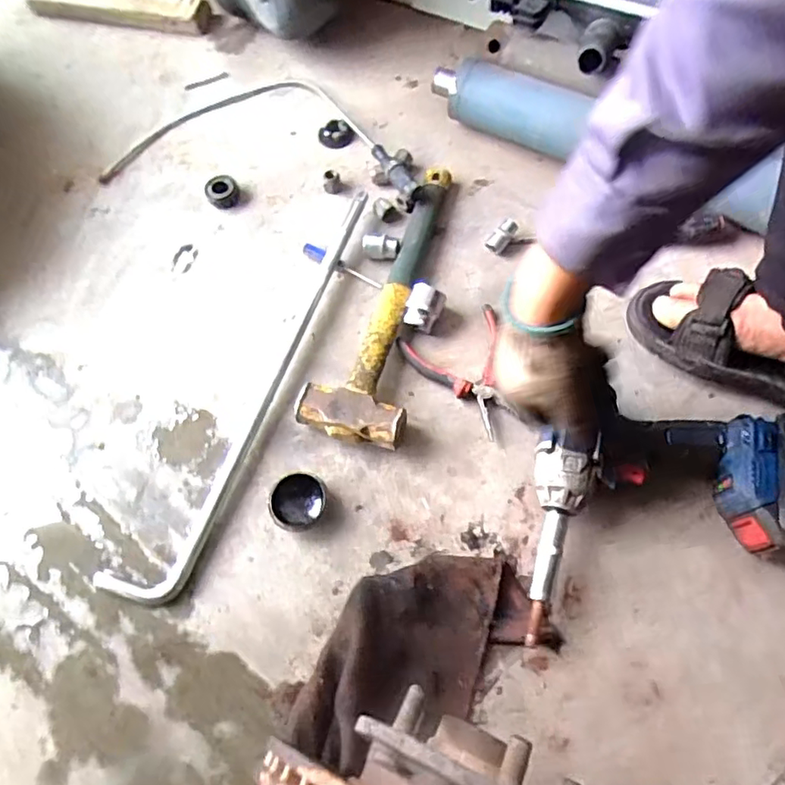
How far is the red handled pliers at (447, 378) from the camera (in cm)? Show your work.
Opposite edges: (489, 304), (489, 439)
Actual span across the line of sight ≈ 14.2 cm
Apparent span = 439 - 304 = 135 px
Focal length ≈ 570 px
Depth = focal length * actual span / apparent span = 570 * 14.2 / 135 = 60.0 cm
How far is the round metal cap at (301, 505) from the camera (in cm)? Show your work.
Opposite edges: (268, 502), (327, 502)
Actual span across the line of sight ≈ 5.8 cm
Apparent span = 327 - 268 = 59 px
Depth = focal length * actual span / apparent span = 570 * 5.8 / 59 = 56.0 cm
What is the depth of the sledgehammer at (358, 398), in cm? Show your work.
Opposite edges: (446, 170), (338, 439)
Actual span across the line of sight ≈ 32.5 cm
Apparent span = sqrt((446 - 338)^2 + (439 - 170)^2) = 290 px
Depth = focal length * actual span / apparent span = 570 * 32.5 / 290 = 63.9 cm
